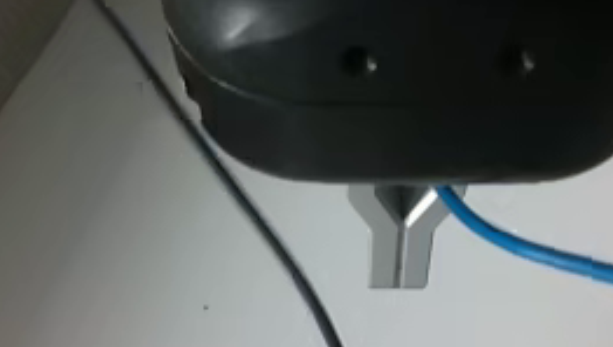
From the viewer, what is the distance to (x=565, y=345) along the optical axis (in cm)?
24.9

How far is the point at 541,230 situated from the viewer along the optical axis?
0.921 ft

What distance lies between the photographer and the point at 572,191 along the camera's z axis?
286mm

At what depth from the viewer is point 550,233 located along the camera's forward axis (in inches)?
10.94
